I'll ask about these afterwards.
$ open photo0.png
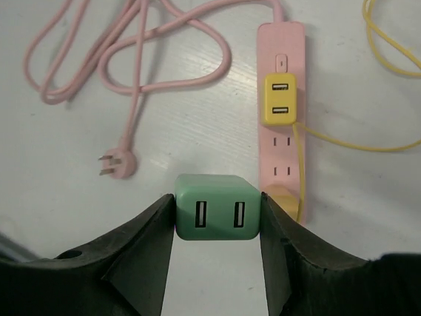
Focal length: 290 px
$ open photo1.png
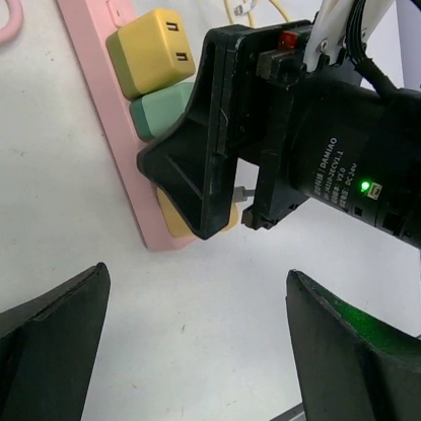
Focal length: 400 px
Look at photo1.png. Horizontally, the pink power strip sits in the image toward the left.
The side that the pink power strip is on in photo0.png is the right.
